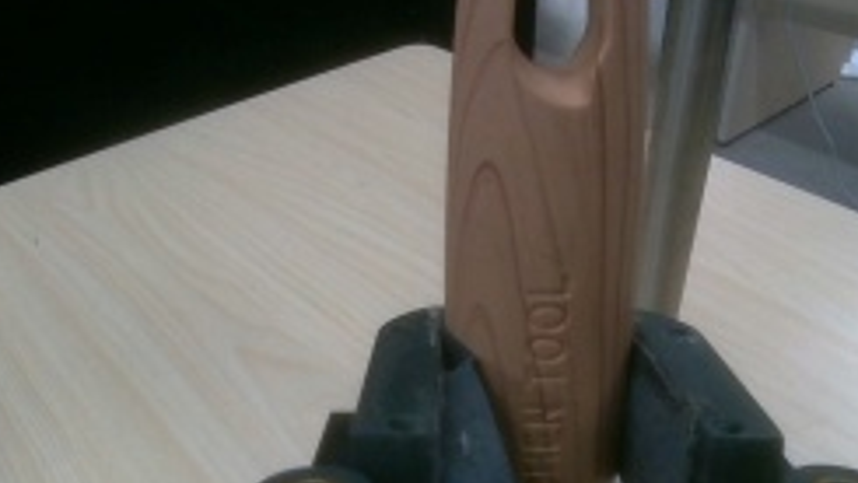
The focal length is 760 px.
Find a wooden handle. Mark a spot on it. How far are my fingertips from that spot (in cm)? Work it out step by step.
Where the fingertips would meet: at (521, 362), depth: about 11.2 cm
Wooden handle: at (555, 250), depth: about 8.5 cm
Ahead = object depth - fingertip depth = 8.5 - 11.2 = -2.7 cm
Right of the fingertips: about 0.2 cm
Down from the fingertips: about -1.4 cm
Total distance = sqrt(ahead^2 + right^2 + down^2) = sqrt((-2.7)^2 + 0.2^2 + (-1.4)^2) = 3.0 cm
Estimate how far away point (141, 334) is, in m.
0.402
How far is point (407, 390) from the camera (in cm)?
8.3
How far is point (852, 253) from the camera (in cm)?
44.3
